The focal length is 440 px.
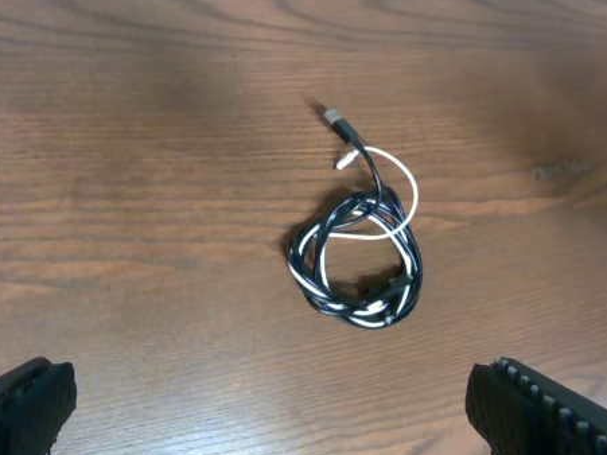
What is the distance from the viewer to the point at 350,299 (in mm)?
363

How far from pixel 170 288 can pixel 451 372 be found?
26.2 centimetres

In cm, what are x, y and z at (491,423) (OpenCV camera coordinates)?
(4.1, 4.3, 9.7)

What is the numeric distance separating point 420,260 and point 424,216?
52mm

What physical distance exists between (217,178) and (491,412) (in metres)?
0.304

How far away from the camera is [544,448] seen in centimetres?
8.0

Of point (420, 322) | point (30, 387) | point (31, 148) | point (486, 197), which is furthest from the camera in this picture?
point (486, 197)

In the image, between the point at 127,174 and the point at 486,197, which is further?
the point at 486,197

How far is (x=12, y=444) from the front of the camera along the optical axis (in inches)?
3.00

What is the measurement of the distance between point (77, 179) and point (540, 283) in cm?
44.7

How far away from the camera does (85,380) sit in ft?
0.999

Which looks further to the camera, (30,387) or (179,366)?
(179,366)

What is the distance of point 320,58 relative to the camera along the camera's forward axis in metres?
0.424

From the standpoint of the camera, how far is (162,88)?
36.5 centimetres

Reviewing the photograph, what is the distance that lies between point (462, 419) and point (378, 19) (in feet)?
1.302

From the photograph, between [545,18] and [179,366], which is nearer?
[179,366]

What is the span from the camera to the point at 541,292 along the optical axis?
1.504 ft

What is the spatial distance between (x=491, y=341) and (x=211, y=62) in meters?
0.368

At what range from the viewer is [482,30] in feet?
1.648

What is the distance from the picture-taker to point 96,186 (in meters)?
0.333

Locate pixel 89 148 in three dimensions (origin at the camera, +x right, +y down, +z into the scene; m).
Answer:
(-0.170, -0.063, 0.336)

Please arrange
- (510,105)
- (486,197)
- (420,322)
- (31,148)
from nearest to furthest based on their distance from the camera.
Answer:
(31,148) → (420,322) → (486,197) → (510,105)

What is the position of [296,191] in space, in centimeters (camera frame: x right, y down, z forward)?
(-0.7, -3.2, 38.9)
